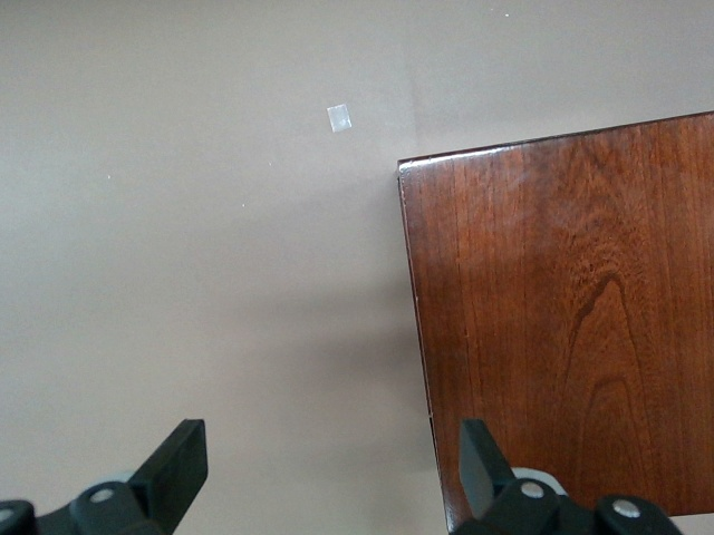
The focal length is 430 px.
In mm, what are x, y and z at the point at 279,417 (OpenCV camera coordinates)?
(-115, 206, 613)

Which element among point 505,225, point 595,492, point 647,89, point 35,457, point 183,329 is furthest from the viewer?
point 35,457

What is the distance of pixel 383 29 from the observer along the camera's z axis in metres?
0.51

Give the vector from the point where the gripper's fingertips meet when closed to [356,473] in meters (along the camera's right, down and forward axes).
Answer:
(0.005, 0.228, 0.457)

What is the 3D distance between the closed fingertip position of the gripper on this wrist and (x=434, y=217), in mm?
219

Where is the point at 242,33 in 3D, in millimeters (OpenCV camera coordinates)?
(-144, -291, 523)

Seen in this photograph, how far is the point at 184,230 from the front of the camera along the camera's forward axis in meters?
0.57

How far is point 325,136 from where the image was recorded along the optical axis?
54.0 centimetres

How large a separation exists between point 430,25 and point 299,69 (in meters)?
0.16

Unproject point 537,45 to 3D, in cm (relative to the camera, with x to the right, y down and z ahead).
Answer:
(20.9, -26.9, 50.6)

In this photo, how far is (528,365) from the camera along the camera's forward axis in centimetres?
36.0

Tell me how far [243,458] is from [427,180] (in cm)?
50.2

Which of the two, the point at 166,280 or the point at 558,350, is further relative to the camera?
the point at 166,280

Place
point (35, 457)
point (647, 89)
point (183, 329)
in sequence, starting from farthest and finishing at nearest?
point (35, 457), point (183, 329), point (647, 89)

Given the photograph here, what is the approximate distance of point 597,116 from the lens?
51.6 cm

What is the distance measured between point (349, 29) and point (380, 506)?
2.121 feet

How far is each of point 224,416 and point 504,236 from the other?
0.48m

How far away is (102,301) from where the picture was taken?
0.60 metres

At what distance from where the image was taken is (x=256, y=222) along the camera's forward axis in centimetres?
56.5

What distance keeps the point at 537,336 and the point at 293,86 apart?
40.3 cm

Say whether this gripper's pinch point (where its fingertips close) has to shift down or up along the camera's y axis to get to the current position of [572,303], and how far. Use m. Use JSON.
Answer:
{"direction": "up", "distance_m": 0.037}

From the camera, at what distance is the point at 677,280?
1.120 feet

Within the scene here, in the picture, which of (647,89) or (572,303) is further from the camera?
(647,89)

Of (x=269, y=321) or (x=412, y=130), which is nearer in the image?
(x=412, y=130)

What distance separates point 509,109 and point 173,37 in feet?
1.38

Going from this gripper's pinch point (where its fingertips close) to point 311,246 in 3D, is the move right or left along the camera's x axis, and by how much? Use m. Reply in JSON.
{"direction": "left", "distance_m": 0.053}

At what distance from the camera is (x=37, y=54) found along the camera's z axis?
1.774ft
